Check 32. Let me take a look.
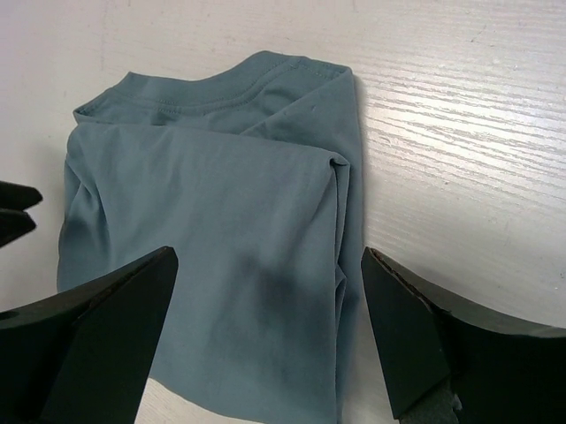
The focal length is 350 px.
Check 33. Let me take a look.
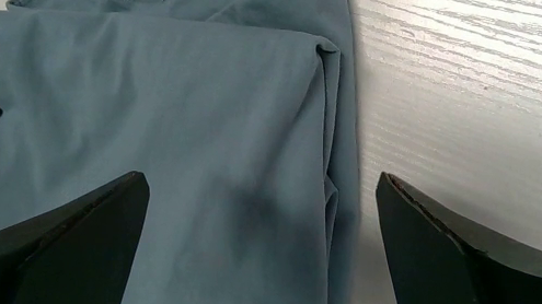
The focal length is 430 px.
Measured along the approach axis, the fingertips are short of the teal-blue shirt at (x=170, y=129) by 66 mm.
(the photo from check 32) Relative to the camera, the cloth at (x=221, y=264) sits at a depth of 217 mm.
